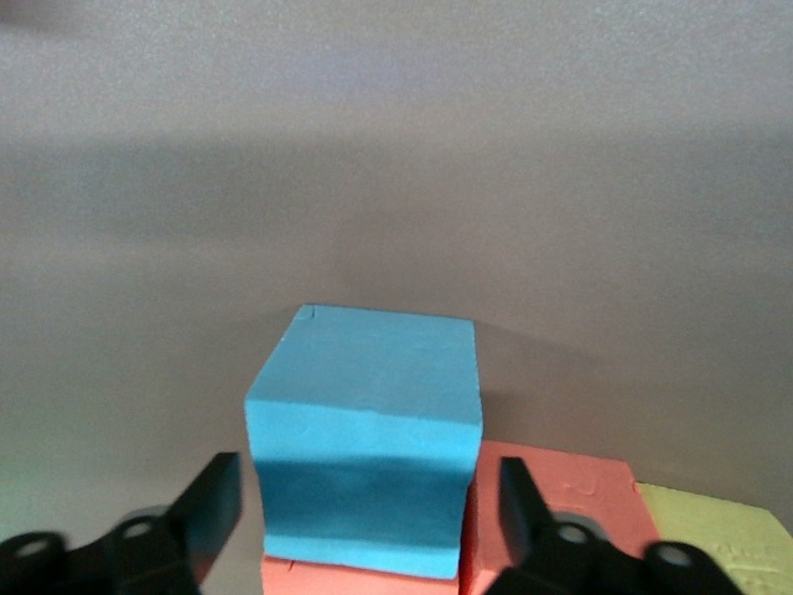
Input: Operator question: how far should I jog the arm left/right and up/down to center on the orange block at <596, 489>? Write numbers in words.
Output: Eight centimetres right; one centimetre down
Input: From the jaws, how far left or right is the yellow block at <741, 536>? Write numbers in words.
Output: Fourteen centimetres right
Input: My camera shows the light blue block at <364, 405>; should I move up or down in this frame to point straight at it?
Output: Up
